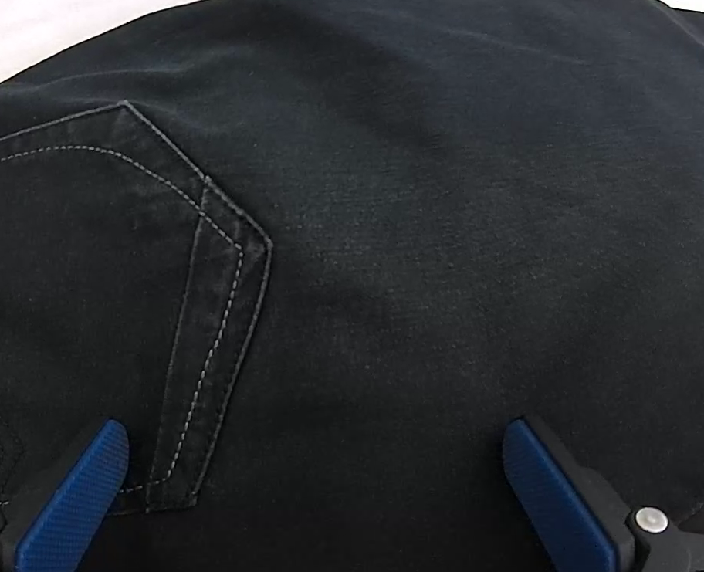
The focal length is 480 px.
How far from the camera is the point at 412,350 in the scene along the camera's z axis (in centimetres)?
11.6

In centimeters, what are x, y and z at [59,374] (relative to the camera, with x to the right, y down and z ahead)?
(-8.2, 2.6, 11.3)

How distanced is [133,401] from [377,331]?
0.067 metres

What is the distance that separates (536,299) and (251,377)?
3.04 inches

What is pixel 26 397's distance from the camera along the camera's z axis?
11.1 centimetres

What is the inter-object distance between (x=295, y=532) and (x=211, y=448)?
0.099 ft

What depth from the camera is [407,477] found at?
0.108m

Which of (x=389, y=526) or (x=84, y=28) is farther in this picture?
(x=84, y=28)

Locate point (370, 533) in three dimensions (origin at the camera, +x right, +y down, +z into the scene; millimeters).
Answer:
(6, 60, 105)

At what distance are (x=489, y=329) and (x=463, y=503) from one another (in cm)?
4.5

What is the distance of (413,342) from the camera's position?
0.116 m

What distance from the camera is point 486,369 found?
11.5cm

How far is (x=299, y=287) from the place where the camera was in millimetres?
118

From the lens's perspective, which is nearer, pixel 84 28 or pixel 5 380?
pixel 5 380

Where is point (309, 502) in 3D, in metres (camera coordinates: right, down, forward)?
(-0.010, 0.053, 0.107)

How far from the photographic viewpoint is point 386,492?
0.107 meters

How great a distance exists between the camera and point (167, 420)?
0.366 ft

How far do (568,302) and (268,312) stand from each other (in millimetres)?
80

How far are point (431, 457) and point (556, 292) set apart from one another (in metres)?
0.055

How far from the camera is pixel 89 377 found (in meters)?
0.114
